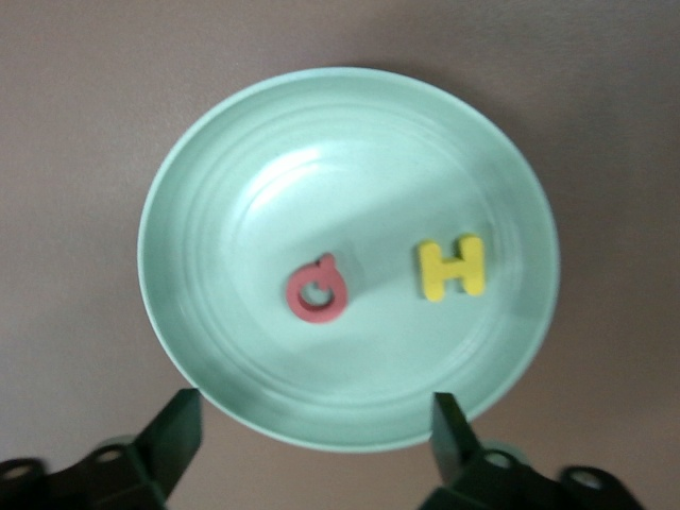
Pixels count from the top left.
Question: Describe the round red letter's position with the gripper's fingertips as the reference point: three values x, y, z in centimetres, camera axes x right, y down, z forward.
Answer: (-0.4, -4.6, 5.6)

